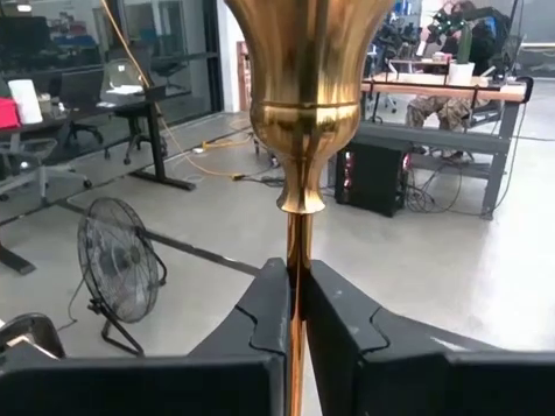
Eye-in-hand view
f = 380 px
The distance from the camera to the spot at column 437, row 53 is 9 ft.
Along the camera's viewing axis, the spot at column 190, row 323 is 6 ft out.
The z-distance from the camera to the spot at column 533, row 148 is 13 ft.
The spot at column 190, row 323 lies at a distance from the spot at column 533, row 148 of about 13 ft.
